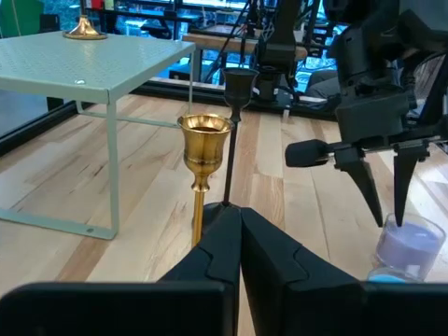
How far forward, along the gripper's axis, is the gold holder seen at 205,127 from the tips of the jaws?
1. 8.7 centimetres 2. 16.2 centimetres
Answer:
1. 8.7 centimetres
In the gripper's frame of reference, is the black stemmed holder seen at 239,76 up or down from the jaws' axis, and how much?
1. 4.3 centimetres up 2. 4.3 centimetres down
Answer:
1. 4.3 centimetres up
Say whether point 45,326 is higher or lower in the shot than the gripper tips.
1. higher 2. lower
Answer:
2. lower
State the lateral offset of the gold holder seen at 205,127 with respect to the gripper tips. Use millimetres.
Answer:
15 millimetres to the left.
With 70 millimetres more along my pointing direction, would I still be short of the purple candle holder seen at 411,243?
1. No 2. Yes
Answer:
2. Yes
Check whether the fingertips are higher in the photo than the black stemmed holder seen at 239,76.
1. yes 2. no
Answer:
2. no
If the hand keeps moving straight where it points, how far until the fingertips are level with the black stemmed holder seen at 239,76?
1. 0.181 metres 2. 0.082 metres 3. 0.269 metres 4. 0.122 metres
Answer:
1. 0.181 metres
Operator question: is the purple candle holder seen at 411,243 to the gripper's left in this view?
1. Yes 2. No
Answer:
2. No
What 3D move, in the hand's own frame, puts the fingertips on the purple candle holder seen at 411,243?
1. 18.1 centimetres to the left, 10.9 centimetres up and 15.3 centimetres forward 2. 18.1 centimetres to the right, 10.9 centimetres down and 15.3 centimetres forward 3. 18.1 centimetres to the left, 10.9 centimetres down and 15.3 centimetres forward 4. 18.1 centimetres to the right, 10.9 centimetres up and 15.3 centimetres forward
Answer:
2. 18.1 centimetres to the right, 10.9 centimetres down and 15.3 centimetres forward
